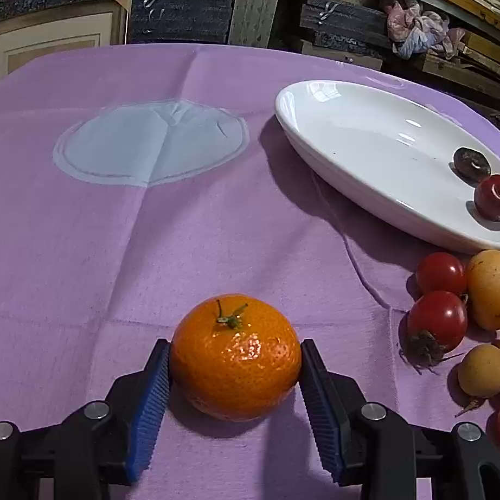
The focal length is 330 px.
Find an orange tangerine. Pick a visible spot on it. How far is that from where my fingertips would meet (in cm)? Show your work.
Where the fingertips would meet: pixel (236, 349), depth ≈ 13.1 cm
Orange tangerine: pixel (235, 359), depth ≈ 10.0 cm
Ahead = object depth - fingertip depth = 10.0 - 13.1 = -3.1 cm
Right of the fingertips ≈ 0.0 cm
Down from the fingertips ≈ -0.5 cm
Distance = sqrt(ahead^2 + right^2 + down^2) = sqrt((-3.1)^2 + 0.0^2 + (-0.5)^2) = 3.1 cm
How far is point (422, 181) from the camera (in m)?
0.250
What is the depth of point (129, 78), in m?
0.367
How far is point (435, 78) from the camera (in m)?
1.067
